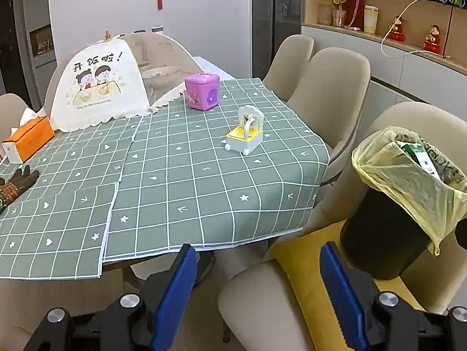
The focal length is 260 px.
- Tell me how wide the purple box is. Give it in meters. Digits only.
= 0.093
